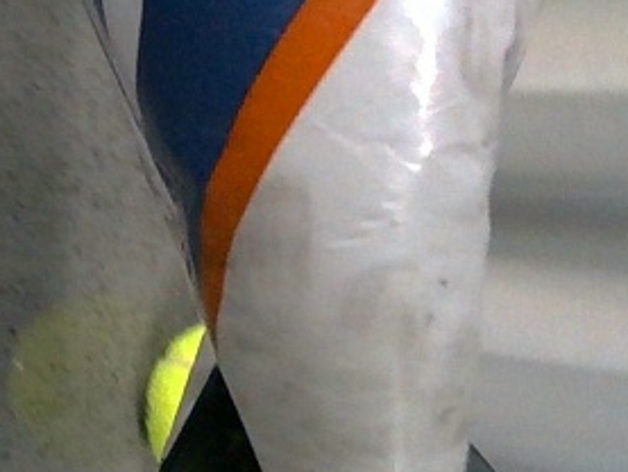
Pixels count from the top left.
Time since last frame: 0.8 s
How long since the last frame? 0.8 s
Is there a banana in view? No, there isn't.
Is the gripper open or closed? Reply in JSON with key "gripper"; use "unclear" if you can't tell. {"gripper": "unclear"}
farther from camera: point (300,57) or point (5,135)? point (5,135)
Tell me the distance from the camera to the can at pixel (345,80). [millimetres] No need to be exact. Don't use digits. sixty millimetres
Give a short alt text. Close-up of a shiny white package with blue and orange bands
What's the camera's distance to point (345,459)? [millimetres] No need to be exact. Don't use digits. sixty-three millimetres
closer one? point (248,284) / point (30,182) point (248,284)
